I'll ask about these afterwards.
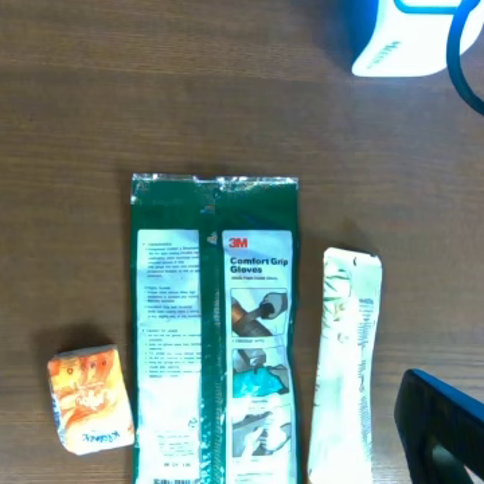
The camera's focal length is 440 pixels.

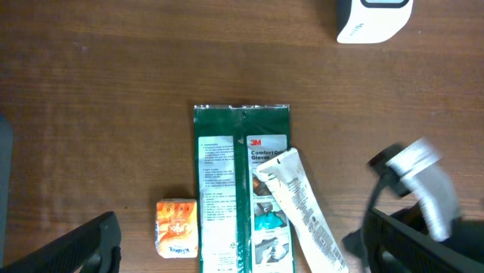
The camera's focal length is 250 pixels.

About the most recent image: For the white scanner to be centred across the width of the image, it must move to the left.
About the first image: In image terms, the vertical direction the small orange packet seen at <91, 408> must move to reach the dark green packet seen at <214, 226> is up.
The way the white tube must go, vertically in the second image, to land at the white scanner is up.
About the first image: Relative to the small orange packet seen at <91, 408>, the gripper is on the right.
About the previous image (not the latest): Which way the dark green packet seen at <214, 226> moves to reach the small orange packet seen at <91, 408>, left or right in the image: left.
